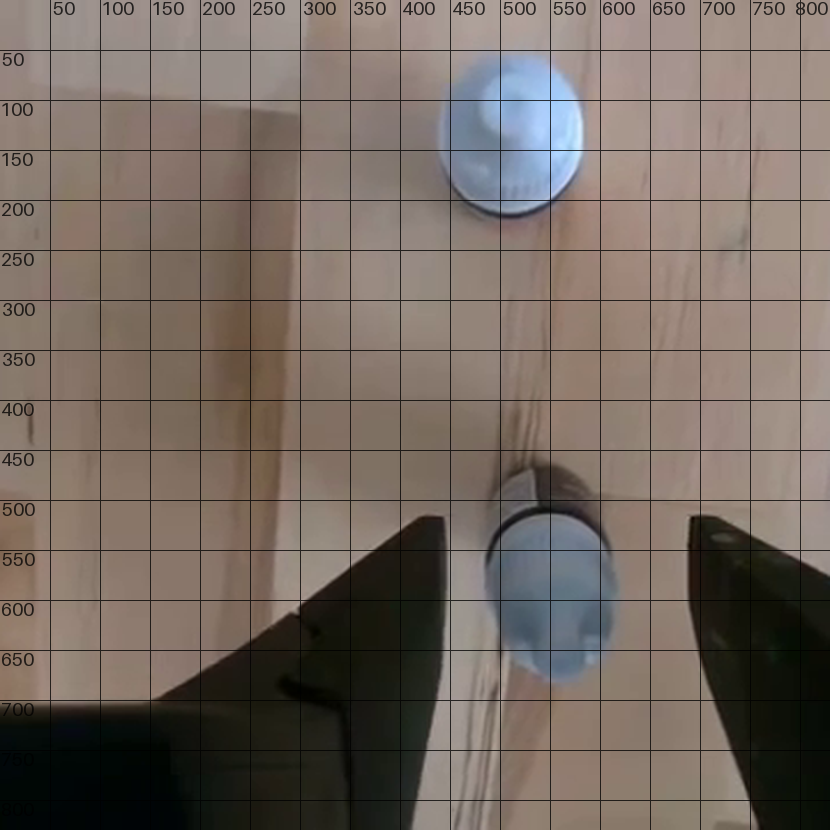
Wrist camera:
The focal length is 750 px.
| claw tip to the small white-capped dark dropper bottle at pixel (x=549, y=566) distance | 1.5 centimetres. |
